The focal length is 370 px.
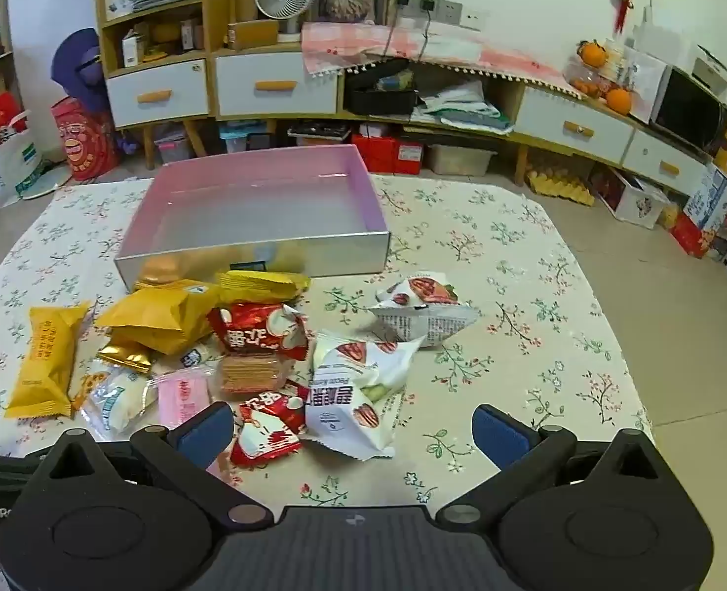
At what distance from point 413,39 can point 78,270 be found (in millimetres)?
997

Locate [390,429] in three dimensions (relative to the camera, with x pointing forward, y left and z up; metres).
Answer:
(0.180, -0.014, -0.069)

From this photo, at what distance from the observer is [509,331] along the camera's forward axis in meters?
0.31

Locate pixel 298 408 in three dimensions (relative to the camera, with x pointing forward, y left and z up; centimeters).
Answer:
(21.3, 4.0, -6.8)

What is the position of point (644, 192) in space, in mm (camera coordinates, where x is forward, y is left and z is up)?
(1052, -1067, 412)

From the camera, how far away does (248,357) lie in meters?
0.23

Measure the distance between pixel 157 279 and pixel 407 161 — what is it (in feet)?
3.17

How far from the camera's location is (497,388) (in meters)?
0.27

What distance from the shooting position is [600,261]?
96.5 cm

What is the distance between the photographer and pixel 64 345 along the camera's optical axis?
227 mm

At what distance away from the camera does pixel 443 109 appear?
38.21 inches

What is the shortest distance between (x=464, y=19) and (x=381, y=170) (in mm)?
651

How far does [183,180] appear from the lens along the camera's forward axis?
41.8 cm

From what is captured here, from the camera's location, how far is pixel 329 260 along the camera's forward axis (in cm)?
31.8

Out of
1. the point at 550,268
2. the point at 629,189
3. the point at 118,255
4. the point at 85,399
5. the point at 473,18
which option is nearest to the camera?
the point at 85,399

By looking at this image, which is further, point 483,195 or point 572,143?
point 572,143

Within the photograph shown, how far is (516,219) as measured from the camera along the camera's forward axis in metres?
0.45

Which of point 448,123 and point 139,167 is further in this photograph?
point 139,167

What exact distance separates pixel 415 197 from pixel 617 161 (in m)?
1.10

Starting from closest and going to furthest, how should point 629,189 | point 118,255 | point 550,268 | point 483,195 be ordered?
point 118,255 → point 550,268 → point 483,195 → point 629,189

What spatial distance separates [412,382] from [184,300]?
0.559 ft

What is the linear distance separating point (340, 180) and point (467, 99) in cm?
77.7

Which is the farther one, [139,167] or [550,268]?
[139,167]
